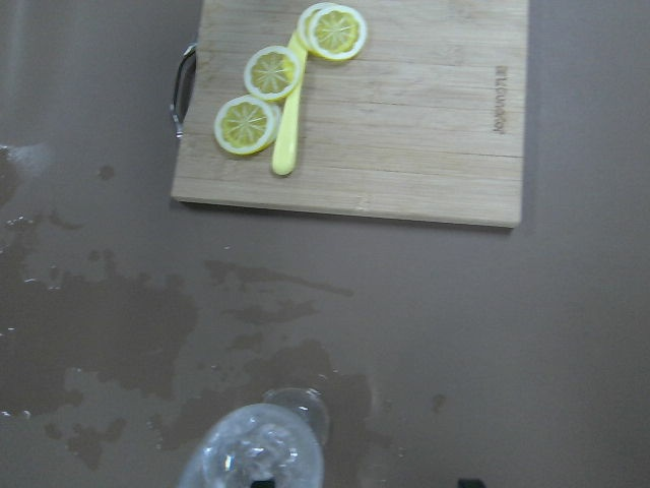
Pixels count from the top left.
- Between pixel <151, 408> and pixel <165, 43>, what's closest to the camera?
= pixel <151, 408>
- From where this photo was taken, how far away is pixel <473, 244>? (in cm)
= 44.2
- Is the separation between pixel <52, 240> and the camera under 20 cm? Reply YES or NO.
= NO
